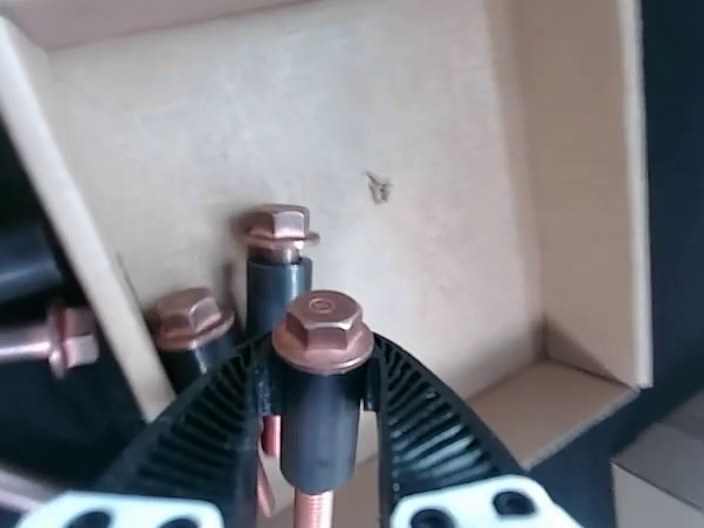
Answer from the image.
camera distance: the point at (326, 489) less than the point at (178, 172)?
1. Yes 2. No
1

Does the sleeved bolt at (321, 415) or the point at (180, 286) sit farther from the camera?
1. the sleeved bolt at (321, 415) 2. the point at (180, 286)
2

Distance of the point at (504, 121) from the lens?
1. 0.22 meters 2. 0.13 meters
1

How far away does the point at (489, 300) sit from the point where this was shot?
1. 0.41 meters 2. 0.24 meters
2

